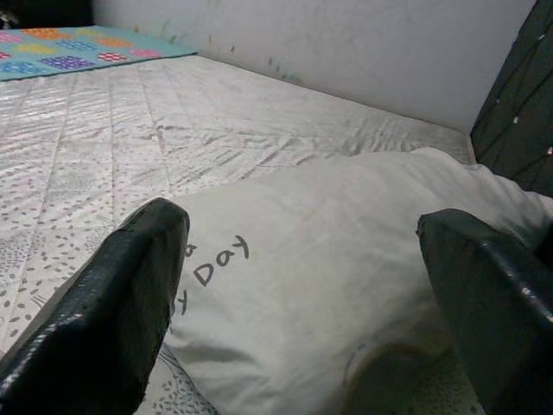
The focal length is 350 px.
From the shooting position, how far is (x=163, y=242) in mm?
78

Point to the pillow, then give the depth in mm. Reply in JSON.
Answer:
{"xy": [328, 277], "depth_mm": 289}

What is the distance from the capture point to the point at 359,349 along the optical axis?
0.24 m

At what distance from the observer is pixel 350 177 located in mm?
427

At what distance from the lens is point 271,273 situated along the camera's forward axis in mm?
293

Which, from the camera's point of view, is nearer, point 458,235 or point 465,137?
point 458,235

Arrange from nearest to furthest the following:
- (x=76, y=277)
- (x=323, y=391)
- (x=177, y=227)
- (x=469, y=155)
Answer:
1. (x=76, y=277)
2. (x=177, y=227)
3. (x=323, y=391)
4. (x=469, y=155)

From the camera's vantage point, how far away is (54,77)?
3.283ft

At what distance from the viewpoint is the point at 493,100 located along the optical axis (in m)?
1.07

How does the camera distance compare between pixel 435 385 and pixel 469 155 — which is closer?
pixel 435 385

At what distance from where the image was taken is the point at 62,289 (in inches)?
2.42

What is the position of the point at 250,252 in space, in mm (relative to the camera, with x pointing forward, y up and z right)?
(315, -43, -24)

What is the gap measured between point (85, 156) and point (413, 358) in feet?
2.09

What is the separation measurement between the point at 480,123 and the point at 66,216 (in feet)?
3.80

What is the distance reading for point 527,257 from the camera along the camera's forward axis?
7.0 cm

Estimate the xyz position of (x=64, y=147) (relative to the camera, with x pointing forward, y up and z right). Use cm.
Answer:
(67.5, 10.6, -40.6)

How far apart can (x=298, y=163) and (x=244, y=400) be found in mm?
610

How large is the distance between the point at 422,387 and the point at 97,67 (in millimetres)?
1237
